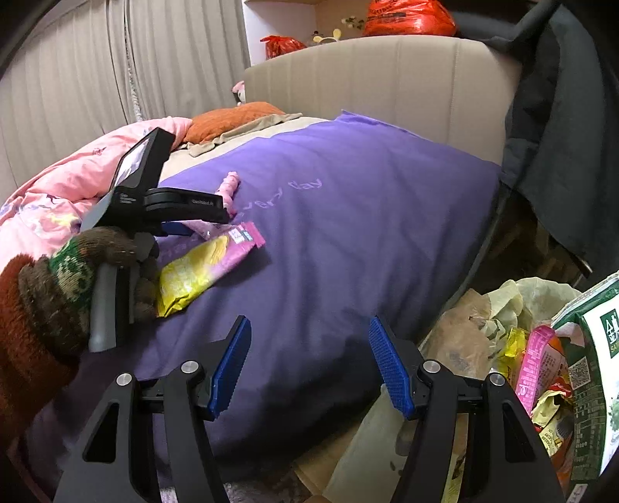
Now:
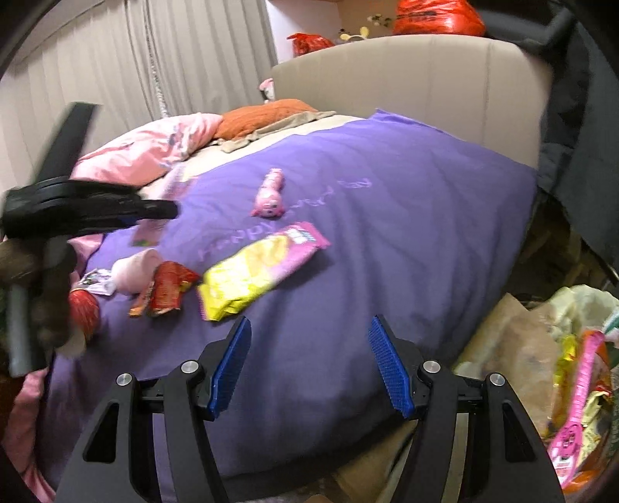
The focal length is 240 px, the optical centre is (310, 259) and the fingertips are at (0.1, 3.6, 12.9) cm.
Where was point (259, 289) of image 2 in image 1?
[201, 287]
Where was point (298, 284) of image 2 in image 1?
[238, 282]
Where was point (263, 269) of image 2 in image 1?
[205, 268]
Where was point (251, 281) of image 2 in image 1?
[194, 280]
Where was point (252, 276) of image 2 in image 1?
[196, 275]
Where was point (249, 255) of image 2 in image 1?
[194, 255]
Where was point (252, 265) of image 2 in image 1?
[196, 265]
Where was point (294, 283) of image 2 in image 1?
[233, 281]
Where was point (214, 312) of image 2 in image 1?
[164, 309]
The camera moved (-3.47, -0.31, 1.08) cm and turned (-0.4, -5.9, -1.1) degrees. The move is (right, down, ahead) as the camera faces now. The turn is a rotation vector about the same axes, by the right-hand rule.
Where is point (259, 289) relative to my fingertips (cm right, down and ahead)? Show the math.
In image 1: (201, 287)
Lens distortion: too large to triangulate
Depth ≈ 19.9 cm
Right of the camera = (x - centre x) · depth / focal length = (259 - 310) · 19.9 / 240 = -4.2 cm
Down from the camera = (y - centre y) · depth / focal length = (289 - 259) · 19.9 / 240 = 2.5 cm
From the fingertips = (right, down, depth) - fingertips = (-4.2, 2.5, 19.9) - (0.1, 3.6, 12.9) = (-4.3, -1.1, 7.0) cm
Would the fingertips close on that exact spot? no
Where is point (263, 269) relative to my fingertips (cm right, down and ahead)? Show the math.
In image 1: (205, 268)
Lens distortion: too large to triangulate
Depth ≈ 20.9 cm
Right of the camera = (x - centre x) · depth / focal length = (263 - 310) · 20.9 / 240 = -4.1 cm
Down from the camera = (y - centre y) · depth / focal length = (269 - 259) · 20.9 / 240 = 0.9 cm
From the fingertips = (right, down, depth) - fingertips = (-4.1, 0.9, 20.9) - (0.1, 3.6, 12.9) = (-4.2, -2.7, 8.0) cm
Would the fingertips close on that exact spot? no
